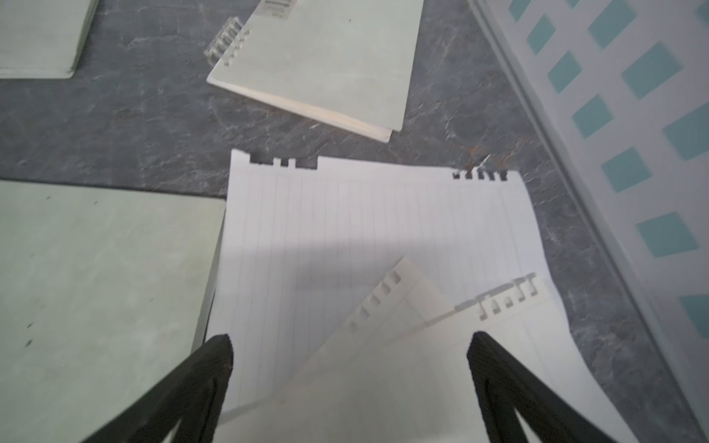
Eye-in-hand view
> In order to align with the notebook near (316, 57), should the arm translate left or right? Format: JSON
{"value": "left"}
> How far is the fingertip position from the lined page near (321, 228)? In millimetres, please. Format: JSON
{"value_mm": 78}
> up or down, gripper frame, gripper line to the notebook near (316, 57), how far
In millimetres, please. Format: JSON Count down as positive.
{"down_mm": -105}
